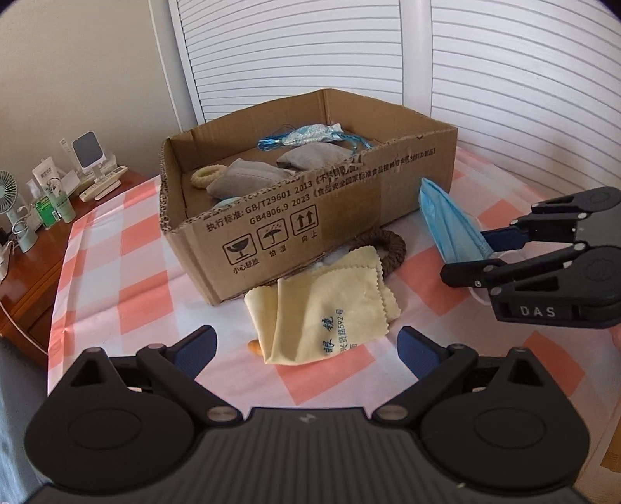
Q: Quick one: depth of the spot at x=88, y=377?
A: 2.7 inches
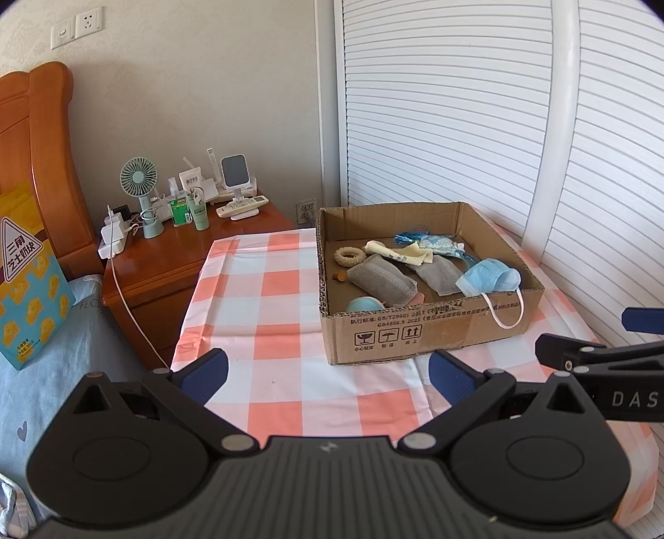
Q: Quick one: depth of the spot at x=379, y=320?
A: 11.4 inches
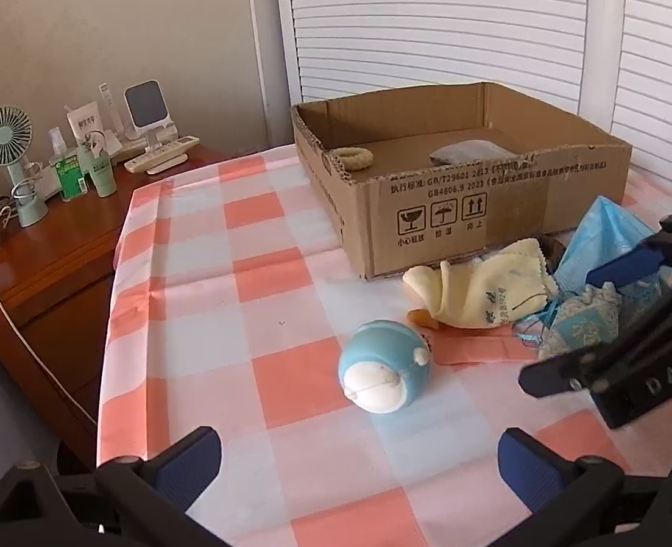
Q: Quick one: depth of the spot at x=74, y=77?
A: 30.5 inches
